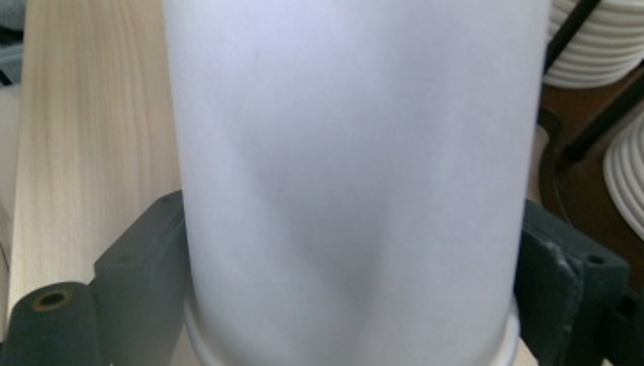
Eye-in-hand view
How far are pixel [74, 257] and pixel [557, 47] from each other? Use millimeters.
214 mm or so.
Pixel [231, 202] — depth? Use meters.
Close to 0.061 m.
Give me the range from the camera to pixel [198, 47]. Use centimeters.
Maybe 5.7 cm.
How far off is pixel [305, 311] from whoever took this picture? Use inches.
It's 2.4 in away.
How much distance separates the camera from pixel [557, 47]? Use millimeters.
The depth is 162 mm.
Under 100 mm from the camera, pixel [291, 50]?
yes
